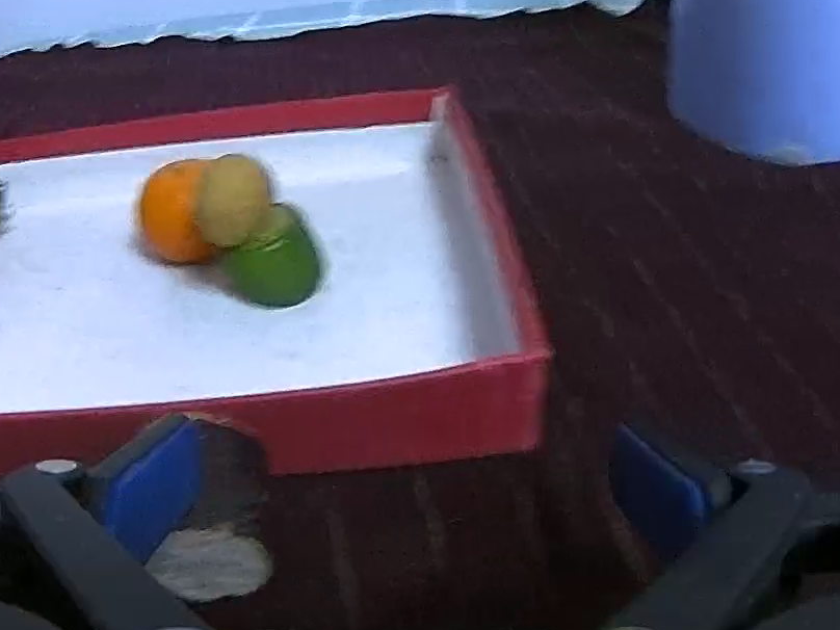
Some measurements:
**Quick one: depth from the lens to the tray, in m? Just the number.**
0.240

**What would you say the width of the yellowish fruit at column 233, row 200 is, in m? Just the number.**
0.023

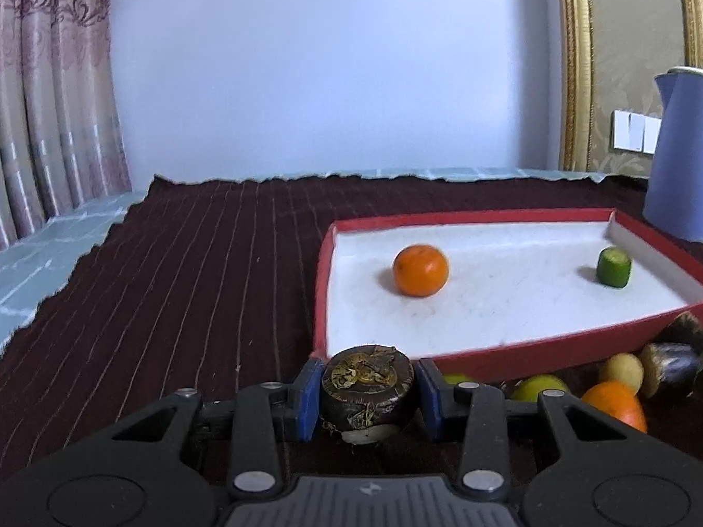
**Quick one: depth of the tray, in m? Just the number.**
0.280

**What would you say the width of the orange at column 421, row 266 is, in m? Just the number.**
0.043

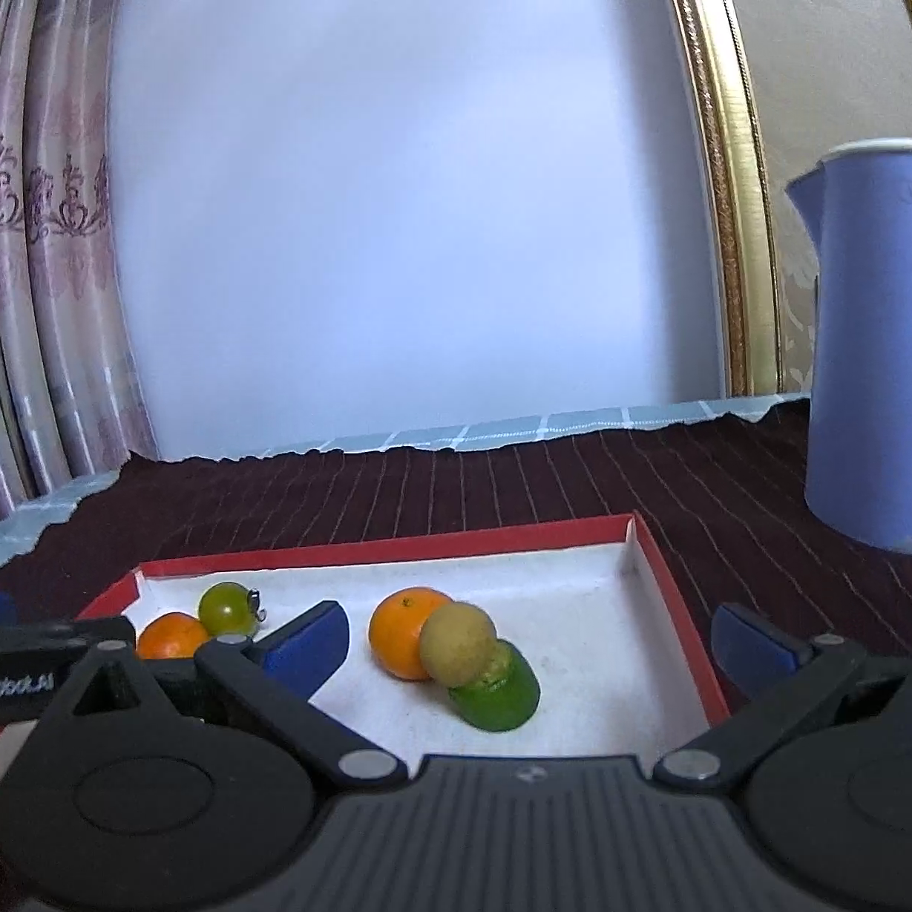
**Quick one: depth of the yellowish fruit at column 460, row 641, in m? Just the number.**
0.179

